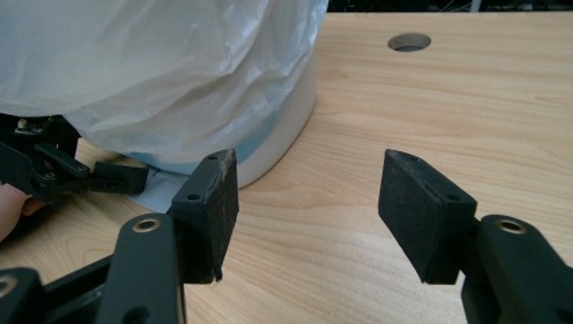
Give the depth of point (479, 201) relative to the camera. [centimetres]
~19.7 cm
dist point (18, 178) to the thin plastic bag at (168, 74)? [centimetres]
~15.4 cm
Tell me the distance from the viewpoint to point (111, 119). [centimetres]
~16.8 cm
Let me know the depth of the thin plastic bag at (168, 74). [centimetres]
~14.9 cm
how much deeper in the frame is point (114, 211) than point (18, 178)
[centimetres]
~5.6 cm
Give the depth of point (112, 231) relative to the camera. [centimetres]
~24.8 cm
